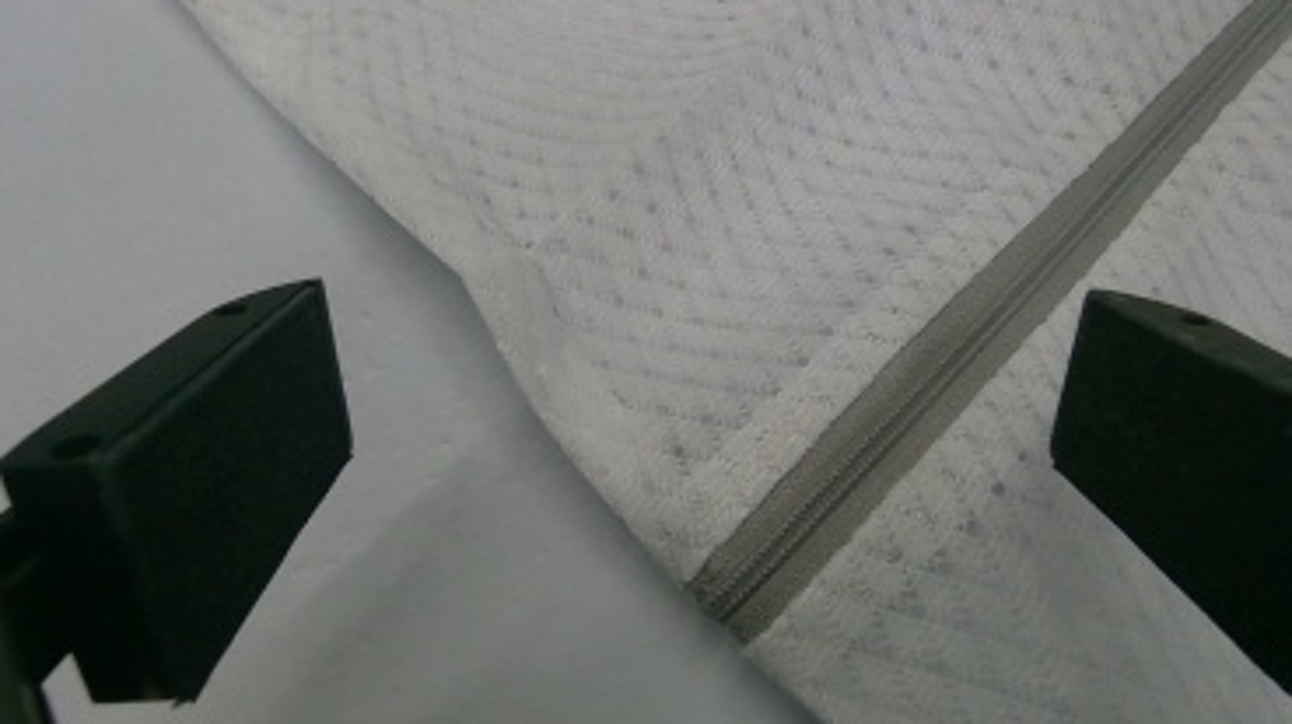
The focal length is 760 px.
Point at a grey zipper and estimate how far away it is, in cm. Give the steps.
Position in the image: (1027, 288)
Edge pixels: (1017, 236), (1072, 285)
Span in the image = √((1072 − 1017)² + (285 − 236)²) = 74 px
True span ≈ 1.3 cm
Depth = focal length × true span ÷ span in the image = 760 × 1.3 ÷ 74 = 13.4 cm
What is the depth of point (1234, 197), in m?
0.145
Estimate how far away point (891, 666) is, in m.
0.114
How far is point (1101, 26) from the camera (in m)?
0.161
